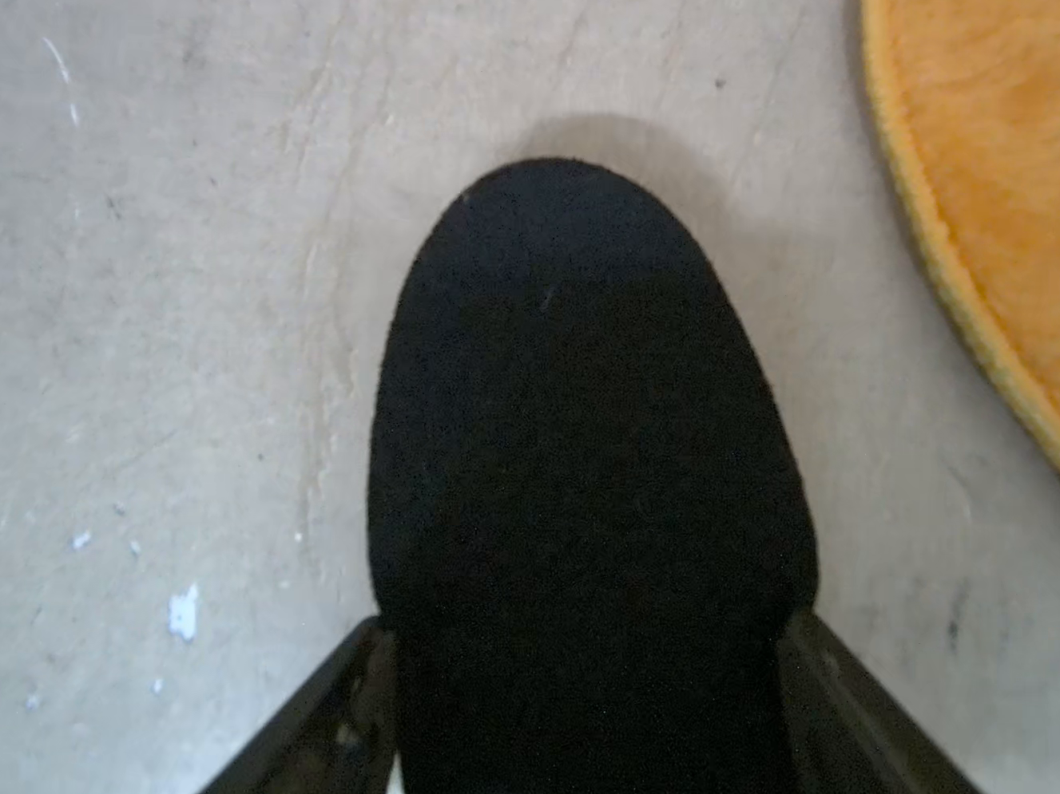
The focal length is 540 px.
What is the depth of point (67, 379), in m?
0.098
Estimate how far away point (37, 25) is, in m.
0.102
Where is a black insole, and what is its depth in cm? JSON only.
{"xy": [596, 544], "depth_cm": 9.0}
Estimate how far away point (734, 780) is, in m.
0.087
